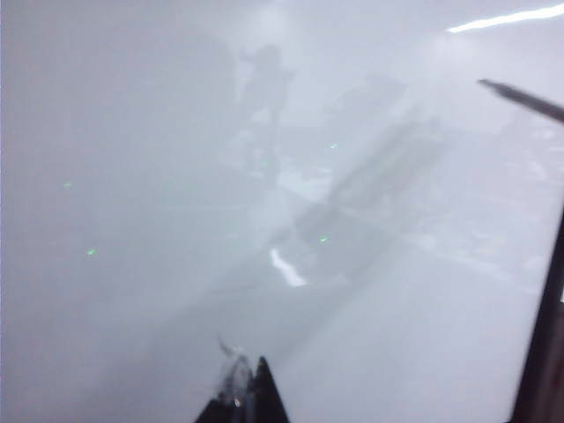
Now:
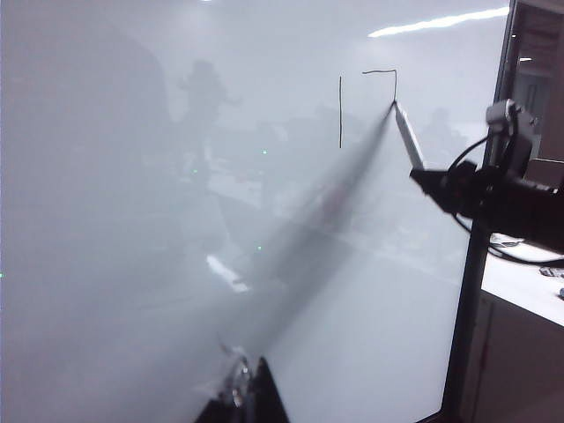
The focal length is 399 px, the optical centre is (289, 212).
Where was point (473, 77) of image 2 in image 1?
[562, 71]
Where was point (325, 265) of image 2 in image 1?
[390, 265]
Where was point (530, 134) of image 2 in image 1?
out of view
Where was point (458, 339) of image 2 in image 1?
[532, 352]
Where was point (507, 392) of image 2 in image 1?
out of view
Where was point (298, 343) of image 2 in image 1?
[359, 342]
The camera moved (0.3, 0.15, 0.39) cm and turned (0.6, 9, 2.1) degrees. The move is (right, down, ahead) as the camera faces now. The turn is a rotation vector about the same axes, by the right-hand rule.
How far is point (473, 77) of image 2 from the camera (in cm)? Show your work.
Match in image 1: (562, 71)
Lens distortion: small
Without the rotation = (562, 71) rotated by (-0.6, -9, -2.1) degrees = (473, 80)
Disparity in y = 80 - 77 = 3 px, too small to triangulate
Depth ~ 61.3 cm
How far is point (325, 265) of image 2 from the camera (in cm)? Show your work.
Match in image 1: (390, 265)
Lens distortion: small
Without the rotation = (390, 265) rotated by (-0.6, -9, -2.1) degrees = (327, 265)
Disparity in x = 327 - 325 = 2 px, too small to triangulate
Depth ~ 53.6 cm
